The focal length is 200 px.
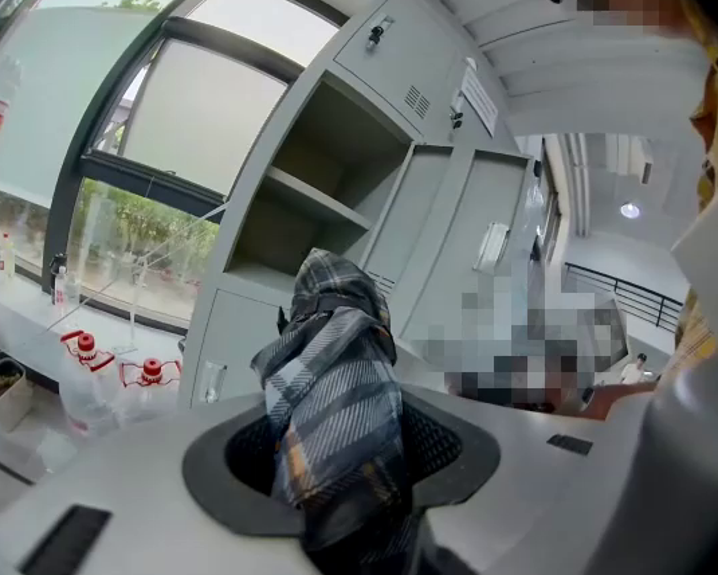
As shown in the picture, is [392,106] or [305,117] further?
[305,117]

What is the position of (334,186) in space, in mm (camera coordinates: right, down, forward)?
(-89, -399, 745)

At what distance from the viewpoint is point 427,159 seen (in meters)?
0.400

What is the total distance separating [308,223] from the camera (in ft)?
2.416

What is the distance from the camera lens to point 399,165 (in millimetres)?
456

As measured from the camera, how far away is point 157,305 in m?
0.786

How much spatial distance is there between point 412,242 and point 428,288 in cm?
9.4

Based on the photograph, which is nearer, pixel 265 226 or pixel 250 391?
pixel 250 391

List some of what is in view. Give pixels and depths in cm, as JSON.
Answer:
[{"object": "plaid cloth", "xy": [337, 409], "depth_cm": 7.1}]

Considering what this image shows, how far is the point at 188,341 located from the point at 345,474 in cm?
38.0

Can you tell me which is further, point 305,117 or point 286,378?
point 305,117

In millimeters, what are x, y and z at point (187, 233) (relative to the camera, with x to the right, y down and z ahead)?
(-851, -281, 792)

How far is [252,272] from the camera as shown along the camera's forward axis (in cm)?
41.5

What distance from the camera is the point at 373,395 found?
0.257 ft

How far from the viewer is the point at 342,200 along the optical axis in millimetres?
656

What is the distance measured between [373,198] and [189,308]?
1075 mm

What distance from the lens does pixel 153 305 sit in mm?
773

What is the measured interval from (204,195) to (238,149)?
1.001ft
